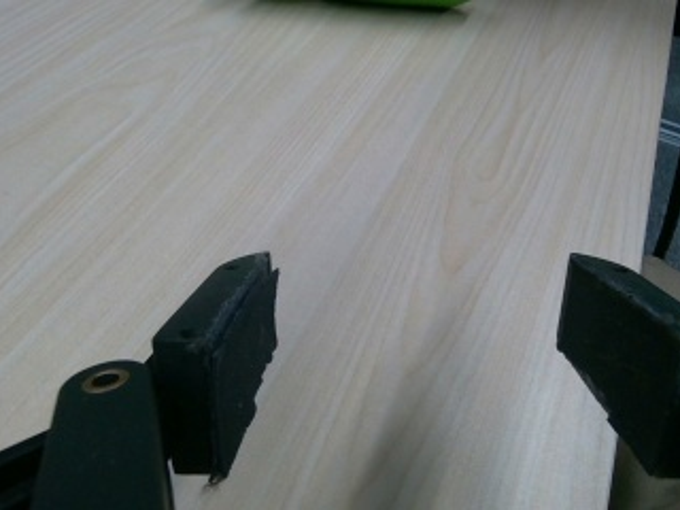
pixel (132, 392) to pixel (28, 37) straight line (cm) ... 26.3
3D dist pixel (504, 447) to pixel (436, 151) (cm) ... 12.5
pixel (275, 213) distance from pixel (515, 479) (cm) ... 12.6
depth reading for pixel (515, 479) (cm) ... 13.3
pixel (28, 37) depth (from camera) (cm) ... 25.1
